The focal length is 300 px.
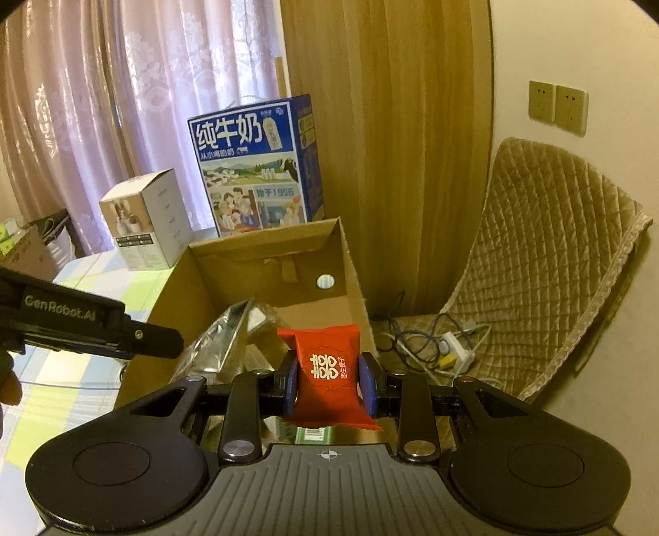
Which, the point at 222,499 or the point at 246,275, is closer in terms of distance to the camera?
the point at 222,499

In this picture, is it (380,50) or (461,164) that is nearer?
(380,50)

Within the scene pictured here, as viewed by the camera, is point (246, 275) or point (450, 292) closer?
point (246, 275)

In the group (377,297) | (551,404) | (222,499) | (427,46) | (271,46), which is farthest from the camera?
(271,46)

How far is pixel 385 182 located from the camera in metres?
0.72

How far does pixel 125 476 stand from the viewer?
4.0 centimetres

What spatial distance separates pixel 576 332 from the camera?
0.41 m

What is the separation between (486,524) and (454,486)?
0.01 metres

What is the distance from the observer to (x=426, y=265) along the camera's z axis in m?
0.89

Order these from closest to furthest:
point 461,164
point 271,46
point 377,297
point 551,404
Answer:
point 551,404
point 461,164
point 377,297
point 271,46

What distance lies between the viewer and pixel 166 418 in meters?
0.06

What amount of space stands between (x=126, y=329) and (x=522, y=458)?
0.519ft

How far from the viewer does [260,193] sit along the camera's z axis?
1.839 feet

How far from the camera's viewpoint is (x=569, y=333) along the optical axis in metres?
0.43

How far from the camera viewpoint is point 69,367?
0.39m

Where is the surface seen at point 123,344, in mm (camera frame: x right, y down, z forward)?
(-98, 28, 123)

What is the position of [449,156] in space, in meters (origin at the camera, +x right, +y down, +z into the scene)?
(0.311, -0.329, 0.696)

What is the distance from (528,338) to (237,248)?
1.947 ft

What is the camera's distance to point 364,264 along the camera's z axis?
85.6cm

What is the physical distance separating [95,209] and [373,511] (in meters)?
1.89

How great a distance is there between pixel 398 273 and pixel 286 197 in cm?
45.9

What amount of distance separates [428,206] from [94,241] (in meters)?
1.77

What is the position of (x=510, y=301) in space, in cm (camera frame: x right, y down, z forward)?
(42.1, 3.6, 62.3)
